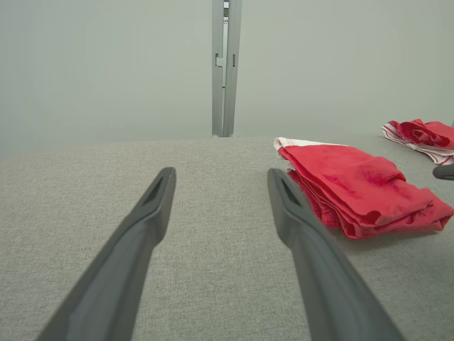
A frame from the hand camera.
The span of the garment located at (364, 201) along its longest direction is 186 millimeters.
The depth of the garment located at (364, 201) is 228 millimeters.
